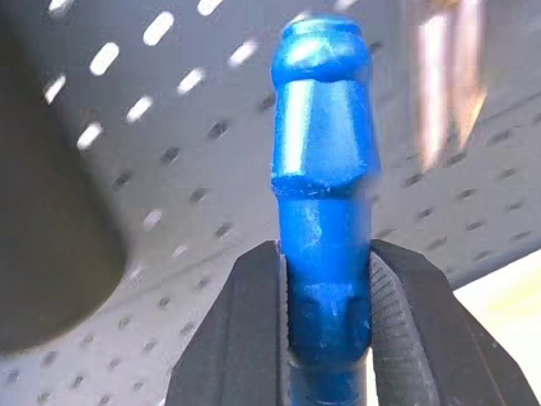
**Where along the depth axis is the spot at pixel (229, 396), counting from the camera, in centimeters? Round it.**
6 centimeters.

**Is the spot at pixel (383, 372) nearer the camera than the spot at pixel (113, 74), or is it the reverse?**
The spot at pixel (383, 372).

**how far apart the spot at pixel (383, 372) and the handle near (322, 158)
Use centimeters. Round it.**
4 centimeters.

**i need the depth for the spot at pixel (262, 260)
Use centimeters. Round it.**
9 centimeters.

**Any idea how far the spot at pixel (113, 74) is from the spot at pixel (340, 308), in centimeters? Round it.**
10 centimeters.

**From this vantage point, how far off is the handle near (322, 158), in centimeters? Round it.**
9 centimeters.

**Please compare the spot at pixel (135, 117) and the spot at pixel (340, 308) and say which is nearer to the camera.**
The spot at pixel (340, 308).

